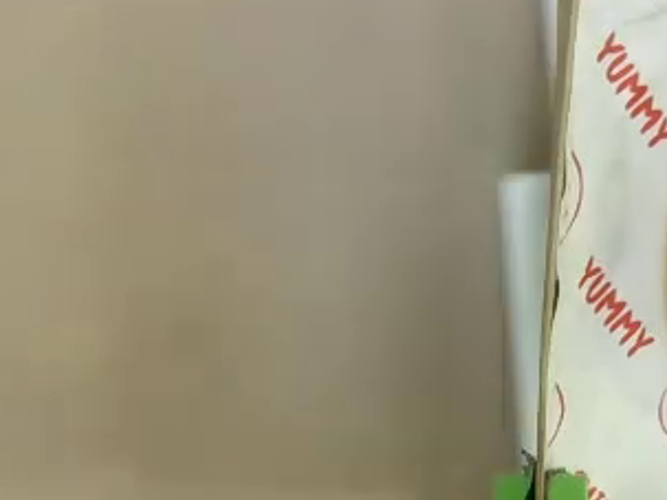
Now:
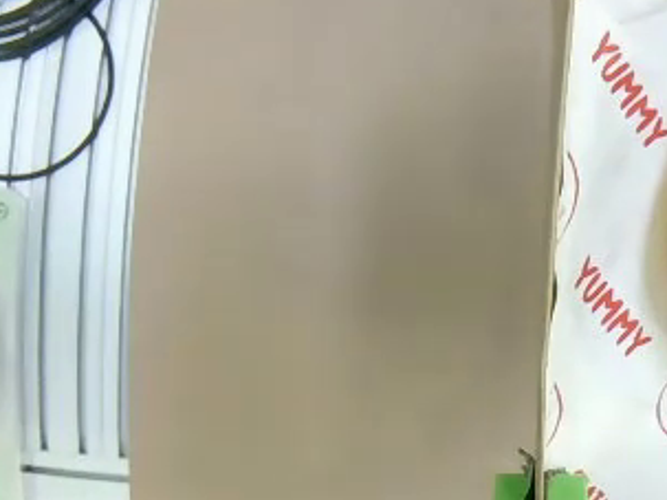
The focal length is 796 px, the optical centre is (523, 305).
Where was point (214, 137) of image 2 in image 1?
out of view
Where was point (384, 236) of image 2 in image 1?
[68, 150]
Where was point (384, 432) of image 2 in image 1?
[123, 466]
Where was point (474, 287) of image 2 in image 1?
[214, 208]
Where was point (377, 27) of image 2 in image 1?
out of view
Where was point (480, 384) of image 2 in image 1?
[254, 374]
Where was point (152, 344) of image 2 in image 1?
out of view
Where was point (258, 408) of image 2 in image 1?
out of view
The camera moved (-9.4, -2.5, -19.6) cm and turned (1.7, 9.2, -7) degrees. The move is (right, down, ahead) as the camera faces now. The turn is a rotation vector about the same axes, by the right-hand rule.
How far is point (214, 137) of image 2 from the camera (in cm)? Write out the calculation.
Same point in image 1: out of view, so can't triangulate
Estimated depth ≈ 35.6 cm
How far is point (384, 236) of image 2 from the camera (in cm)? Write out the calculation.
Same point in image 1: (68, 150)
Lens distortion: too large to triangulate
Estimated depth ≈ 38.2 cm
